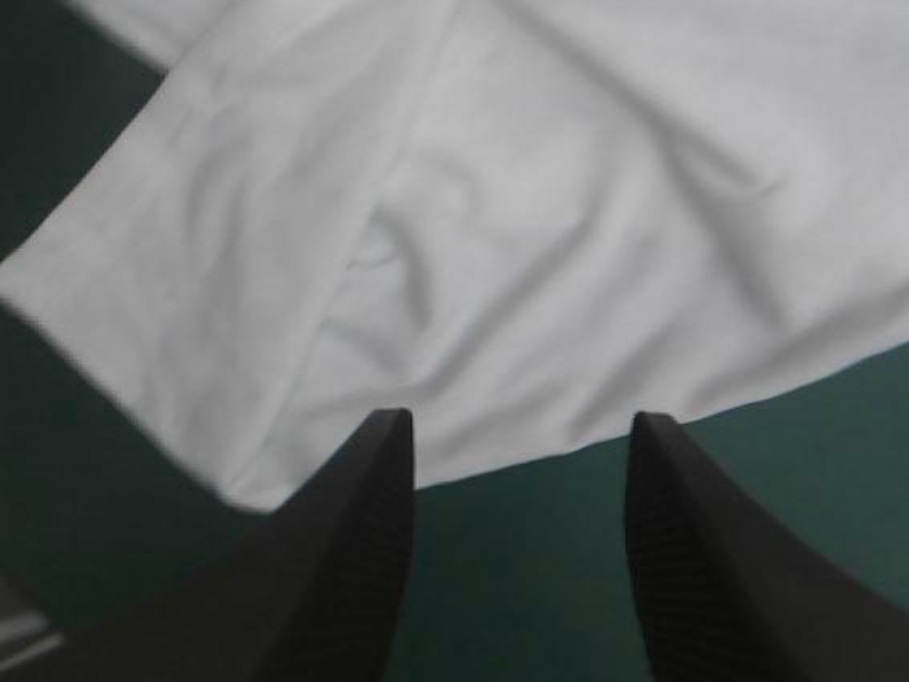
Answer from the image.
If this image were displayed normally, would the part of the teal-green cover seen at <836, 442> show up on the right or left half? Answer in JSON. -> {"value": "right"}
Turning the image 90 degrees counterclockwise, in which half would the teal-green cover seen at <836, 442> land, top or bottom? Answer in JSON. -> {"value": "top"}
